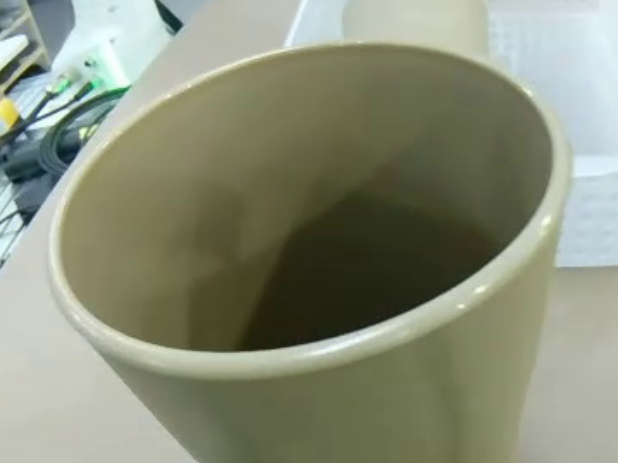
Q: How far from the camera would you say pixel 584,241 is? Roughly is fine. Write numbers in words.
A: twenty-six centimetres
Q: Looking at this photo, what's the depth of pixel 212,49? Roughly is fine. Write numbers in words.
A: fifty-seven centimetres
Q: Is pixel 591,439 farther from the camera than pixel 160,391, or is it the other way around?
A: pixel 591,439
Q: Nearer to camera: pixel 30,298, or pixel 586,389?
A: pixel 586,389
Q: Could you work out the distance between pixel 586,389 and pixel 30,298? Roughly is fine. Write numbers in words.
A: thirty-one centimetres
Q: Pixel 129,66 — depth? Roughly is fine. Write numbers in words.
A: eighty-four centimetres
